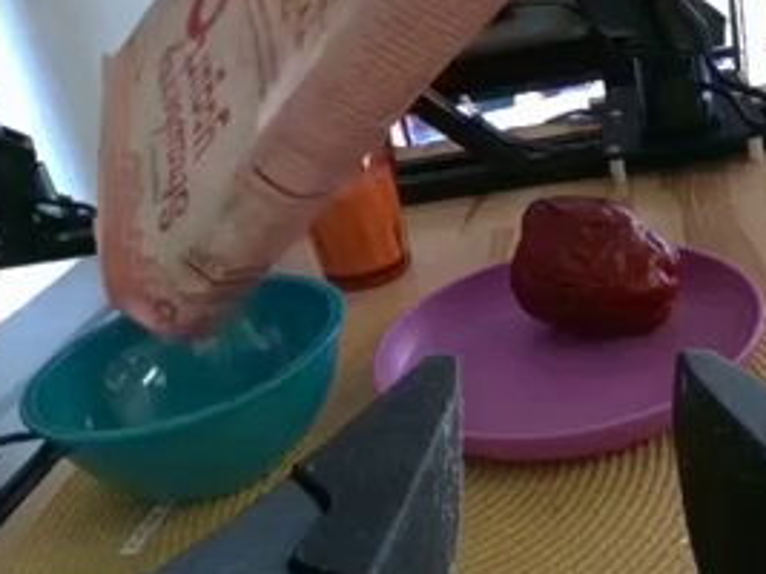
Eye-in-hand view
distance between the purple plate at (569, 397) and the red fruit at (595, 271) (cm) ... 6
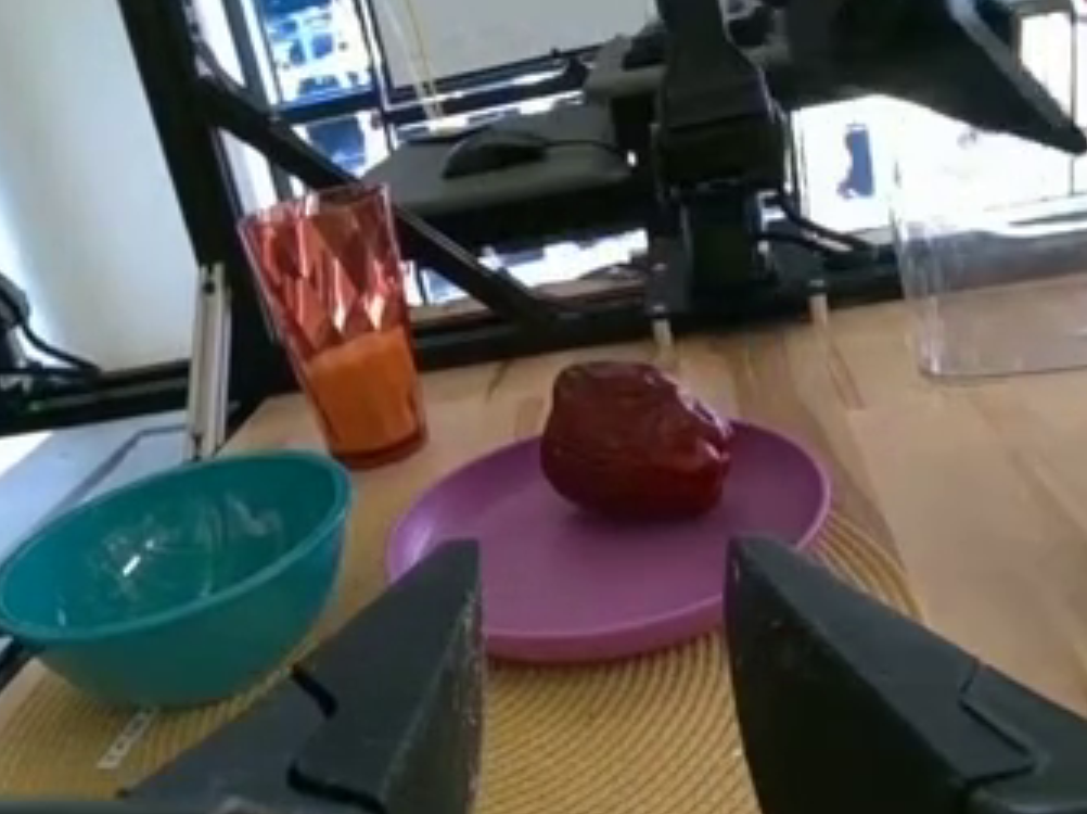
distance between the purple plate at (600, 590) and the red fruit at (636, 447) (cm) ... 6
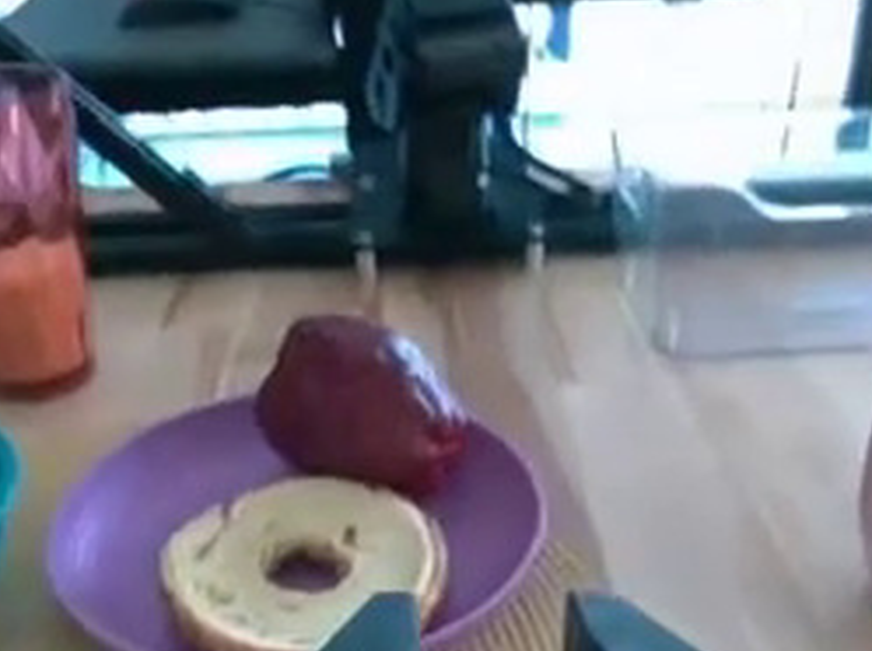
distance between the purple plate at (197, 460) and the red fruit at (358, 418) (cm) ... 9
